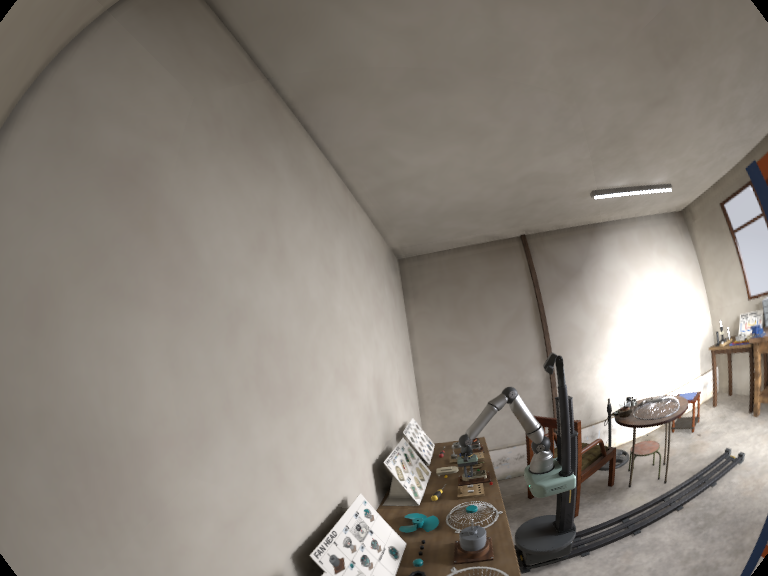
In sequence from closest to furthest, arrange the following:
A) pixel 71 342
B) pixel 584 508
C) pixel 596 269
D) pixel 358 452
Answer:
pixel 71 342 → pixel 358 452 → pixel 584 508 → pixel 596 269

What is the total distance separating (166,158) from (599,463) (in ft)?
9.747

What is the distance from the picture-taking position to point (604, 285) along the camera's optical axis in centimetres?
256.7

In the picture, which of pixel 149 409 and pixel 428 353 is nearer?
pixel 149 409

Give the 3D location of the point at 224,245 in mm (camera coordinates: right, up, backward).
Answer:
(-387, 103, -602)

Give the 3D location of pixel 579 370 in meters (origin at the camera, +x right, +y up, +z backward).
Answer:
(2.143, -0.904, -2.476)

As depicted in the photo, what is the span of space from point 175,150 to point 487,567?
4.632 ft

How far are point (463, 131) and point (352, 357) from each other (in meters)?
1.317

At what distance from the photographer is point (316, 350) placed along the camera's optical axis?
0.973m

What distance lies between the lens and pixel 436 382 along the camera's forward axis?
2867mm

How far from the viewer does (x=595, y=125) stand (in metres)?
1.186

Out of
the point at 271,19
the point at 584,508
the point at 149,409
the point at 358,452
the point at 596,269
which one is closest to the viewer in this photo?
the point at 149,409

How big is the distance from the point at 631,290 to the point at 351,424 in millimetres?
3422

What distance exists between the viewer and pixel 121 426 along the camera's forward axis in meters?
0.258

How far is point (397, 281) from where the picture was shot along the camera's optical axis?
116.65 inches

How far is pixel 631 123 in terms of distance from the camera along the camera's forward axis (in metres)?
1.093

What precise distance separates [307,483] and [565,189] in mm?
2627

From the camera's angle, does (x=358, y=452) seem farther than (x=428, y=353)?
No

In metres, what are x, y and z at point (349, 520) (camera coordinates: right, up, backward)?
(-0.115, -0.774, -0.708)

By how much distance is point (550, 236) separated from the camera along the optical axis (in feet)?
9.353

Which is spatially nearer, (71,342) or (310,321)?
(71,342)

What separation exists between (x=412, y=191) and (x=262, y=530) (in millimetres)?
1976

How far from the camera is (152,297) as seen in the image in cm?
38.3
